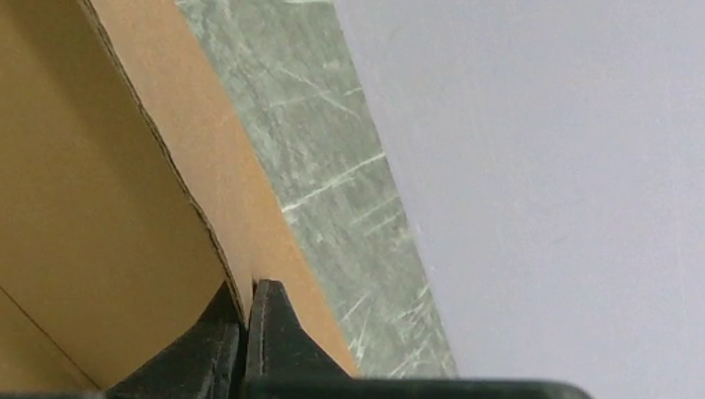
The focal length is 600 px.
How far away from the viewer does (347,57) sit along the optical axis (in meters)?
0.526

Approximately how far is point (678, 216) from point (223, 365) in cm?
49.4

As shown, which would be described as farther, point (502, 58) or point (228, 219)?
point (502, 58)

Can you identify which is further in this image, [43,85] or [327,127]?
[327,127]

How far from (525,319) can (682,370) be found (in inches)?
5.47

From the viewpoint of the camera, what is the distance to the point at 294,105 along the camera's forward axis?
1.516ft

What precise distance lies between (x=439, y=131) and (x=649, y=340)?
0.894ft

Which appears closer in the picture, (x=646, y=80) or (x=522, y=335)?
(x=646, y=80)

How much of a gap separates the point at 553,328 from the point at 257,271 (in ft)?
1.780

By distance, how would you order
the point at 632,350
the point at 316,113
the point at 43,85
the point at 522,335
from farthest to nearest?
the point at 522,335 → the point at 632,350 → the point at 316,113 → the point at 43,85

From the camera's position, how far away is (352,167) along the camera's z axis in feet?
1.730

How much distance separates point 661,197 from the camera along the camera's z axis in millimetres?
496

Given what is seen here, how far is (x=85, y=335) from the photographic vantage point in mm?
271

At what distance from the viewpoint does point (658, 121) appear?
1.526 feet

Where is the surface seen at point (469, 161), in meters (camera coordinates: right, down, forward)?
(0.102, -0.033, 0.552)

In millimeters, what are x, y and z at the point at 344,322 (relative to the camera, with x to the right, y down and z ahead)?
(-9, 106, 513)

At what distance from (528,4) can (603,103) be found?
94 mm

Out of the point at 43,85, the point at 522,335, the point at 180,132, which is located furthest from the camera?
the point at 522,335

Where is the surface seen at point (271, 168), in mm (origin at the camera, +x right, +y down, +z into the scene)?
(-61, -23, 436)

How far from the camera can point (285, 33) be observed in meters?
0.454

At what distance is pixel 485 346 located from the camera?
672 mm

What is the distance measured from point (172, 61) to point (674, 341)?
1.880 feet

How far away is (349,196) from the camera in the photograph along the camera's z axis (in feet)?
1.716
